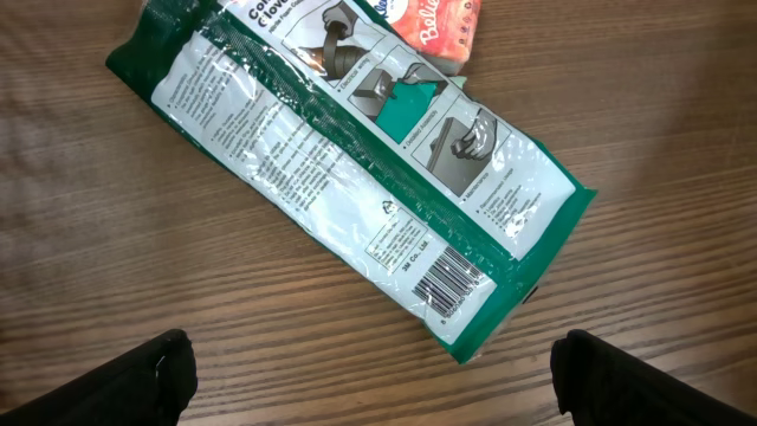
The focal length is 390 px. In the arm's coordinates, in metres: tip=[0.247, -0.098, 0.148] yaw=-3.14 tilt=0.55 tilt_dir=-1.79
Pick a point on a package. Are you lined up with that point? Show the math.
Package: pixel (438, 199)
Spot straight below the gripper: (345, 282)
Offset right in the image ≈ 0.051 m
Offset up in the image ≈ 0.052 m
Image right, in the arm's axes = (cos(yaw), sin(yaw)) = (cos(-3.14), sin(-3.14)) = (-1.000, -0.002)
Image up, in the arm's axes = (-sin(yaw), cos(yaw)) = (0.002, -1.000)
Move = offset right × image right + offset up × image up = 0.051 × (-1.000, -0.002) + 0.052 × (0.002, -1.000) = (-0.051, -0.052) m
Goal = tip + move = (0.247, -0.098) + (-0.051, -0.052) = (0.196, -0.150) m
Length of the move = √((-0.051)² + (-0.052)²) = 0.073 m
Lined up (within 0.02 m)? 0.073 ≥ 0.02, so no
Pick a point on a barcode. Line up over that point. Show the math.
Barcode: pixel (447, 283)
Spot straight below the gripper: (345, 282)
Offset right in the image ≈ 0.060 m
Offset up in the image ≈ 0.003 m
Image right, in the arm's axes = (cos(yaw), sin(yaw)) = (cos(-3.14), sin(-3.14)) = (-1.000, -0.002)
Image up, in the arm's axes = (-sin(yaw), cos(yaw)) = (0.002, -1.000)
Move = offset right × image right + offset up × image up = 0.060 × (-1.000, -0.002) + 0.003 × (0.002, -1.000) = (-0.060, -0.003) m
Goal = tip + move = (0.247, -0.098) + (-0.060, -0.003) = (0.187, -0.101) m
Length of the move = √((-0.060)² + (-0.003)²) = 0.060 m
Already lined up (within 0.02 m)? 0.060 ≥ 0.02, so no
